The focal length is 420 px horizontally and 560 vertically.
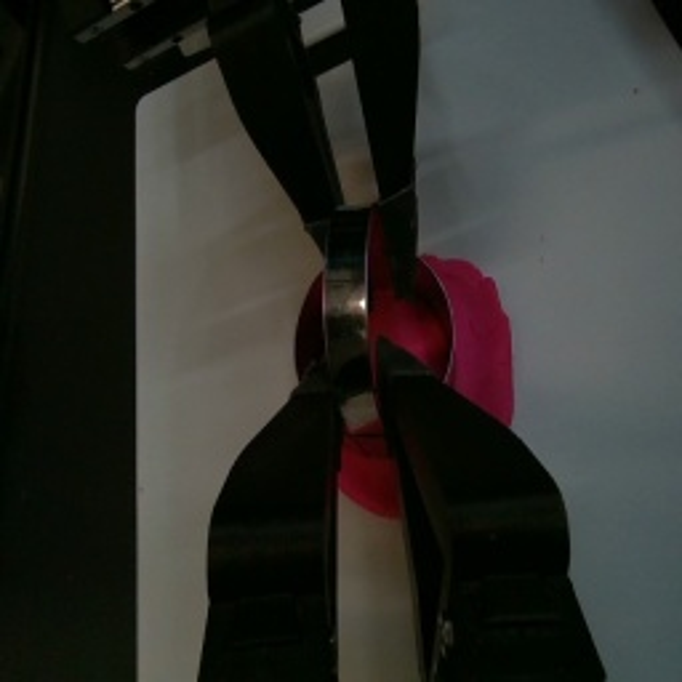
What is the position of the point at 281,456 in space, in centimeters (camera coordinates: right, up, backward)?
(-1.3, -1.9, -8.9)

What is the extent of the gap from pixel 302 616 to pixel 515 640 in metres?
0.034

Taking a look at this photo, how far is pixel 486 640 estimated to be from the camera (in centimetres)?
6.5

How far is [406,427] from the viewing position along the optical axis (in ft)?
0.336

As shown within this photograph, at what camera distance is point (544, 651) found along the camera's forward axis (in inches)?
2.49

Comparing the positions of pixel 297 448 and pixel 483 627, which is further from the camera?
pixel 297 448

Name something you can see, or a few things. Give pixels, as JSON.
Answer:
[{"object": "cutter", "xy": [355, 299]}]

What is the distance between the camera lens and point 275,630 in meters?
0.067

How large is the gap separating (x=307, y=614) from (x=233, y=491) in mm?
21

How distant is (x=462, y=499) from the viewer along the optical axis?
0.241ft

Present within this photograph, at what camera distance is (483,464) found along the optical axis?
0.268ft

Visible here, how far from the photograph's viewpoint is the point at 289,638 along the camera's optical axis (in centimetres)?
6.6

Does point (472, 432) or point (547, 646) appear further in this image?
point (472, 432)

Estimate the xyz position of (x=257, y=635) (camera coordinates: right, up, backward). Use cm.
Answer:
(-1.3, -3.5, -6.6)

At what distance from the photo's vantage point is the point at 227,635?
0.067 meters

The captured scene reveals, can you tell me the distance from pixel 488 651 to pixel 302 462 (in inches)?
1.65

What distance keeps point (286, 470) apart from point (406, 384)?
0.048 meters
